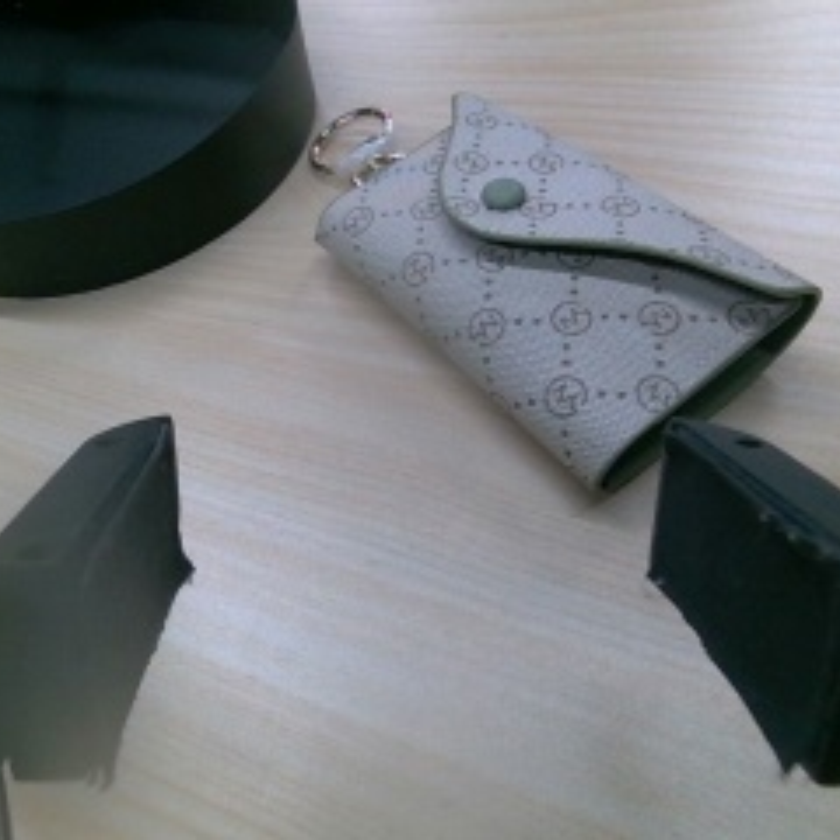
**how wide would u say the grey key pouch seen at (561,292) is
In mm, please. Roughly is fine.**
60 millimetres.

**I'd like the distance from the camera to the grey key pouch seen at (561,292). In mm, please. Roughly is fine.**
166 millimetres.

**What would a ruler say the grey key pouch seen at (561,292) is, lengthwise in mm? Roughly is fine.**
100 millimetres.

